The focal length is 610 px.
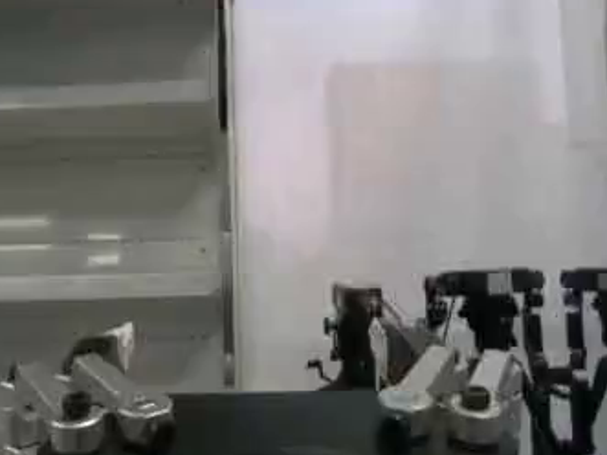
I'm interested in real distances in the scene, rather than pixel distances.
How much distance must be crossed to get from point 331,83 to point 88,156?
26.64 inches

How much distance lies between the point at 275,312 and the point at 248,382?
182mm

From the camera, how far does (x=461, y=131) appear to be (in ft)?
5.57

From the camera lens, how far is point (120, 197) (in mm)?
1411

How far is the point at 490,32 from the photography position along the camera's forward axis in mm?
1734

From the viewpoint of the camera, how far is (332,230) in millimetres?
1610

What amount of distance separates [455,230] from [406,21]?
0.59 m

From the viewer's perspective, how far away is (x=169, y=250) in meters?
1.41

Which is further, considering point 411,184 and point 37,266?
point 411,184

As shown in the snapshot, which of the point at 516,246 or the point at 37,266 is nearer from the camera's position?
the point at 37,266

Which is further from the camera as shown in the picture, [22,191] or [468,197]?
[468,197]

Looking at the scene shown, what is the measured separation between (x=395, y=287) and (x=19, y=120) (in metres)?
0.99

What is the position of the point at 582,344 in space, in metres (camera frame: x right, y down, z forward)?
(0.601, 0.252, 1.388)

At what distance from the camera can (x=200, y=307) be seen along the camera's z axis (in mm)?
1376

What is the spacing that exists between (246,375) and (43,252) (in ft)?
1.88

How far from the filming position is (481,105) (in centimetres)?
171.3

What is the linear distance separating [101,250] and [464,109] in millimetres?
1037

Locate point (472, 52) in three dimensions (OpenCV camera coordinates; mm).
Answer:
(462, -486, 1723)

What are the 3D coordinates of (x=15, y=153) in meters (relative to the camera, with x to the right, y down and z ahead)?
(-0.694, -0.178, 1.395)

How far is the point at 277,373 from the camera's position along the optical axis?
4.935 feet

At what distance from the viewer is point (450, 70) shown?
1710mm
